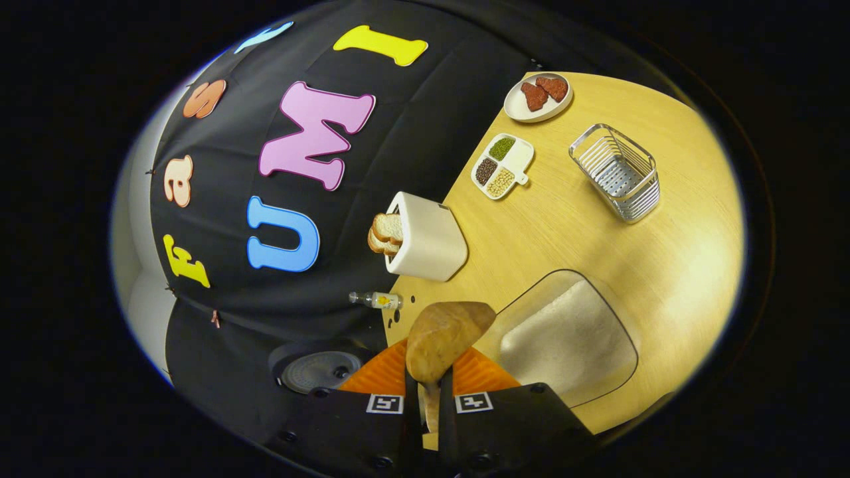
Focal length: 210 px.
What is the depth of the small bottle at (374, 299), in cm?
68.8
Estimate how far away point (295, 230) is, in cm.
64.6
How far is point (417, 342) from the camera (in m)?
0.097
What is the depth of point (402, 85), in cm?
46.2
